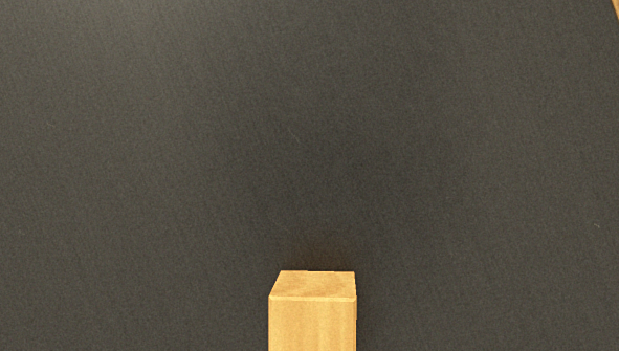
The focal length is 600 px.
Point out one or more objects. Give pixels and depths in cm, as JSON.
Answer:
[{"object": "block", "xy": [312, 330], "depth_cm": 22.7}]

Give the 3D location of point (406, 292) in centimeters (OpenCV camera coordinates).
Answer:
(4.4, 5.3, 27.2)

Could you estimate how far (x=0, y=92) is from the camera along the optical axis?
10.90 inches

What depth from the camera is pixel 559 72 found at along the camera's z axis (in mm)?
263

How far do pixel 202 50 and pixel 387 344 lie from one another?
0.513 feet

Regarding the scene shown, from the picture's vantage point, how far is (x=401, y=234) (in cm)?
27.0

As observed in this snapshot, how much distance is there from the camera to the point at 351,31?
0.267 meters

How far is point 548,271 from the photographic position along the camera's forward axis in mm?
268

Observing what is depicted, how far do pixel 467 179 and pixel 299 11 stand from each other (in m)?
0.106

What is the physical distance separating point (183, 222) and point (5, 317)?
0.317 ft

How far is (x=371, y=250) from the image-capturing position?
0.272 meters

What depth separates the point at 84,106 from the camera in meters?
0.275

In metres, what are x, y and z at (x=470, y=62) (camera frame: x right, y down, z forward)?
(0.071, -0.050, 0.265)

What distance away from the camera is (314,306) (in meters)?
0.226
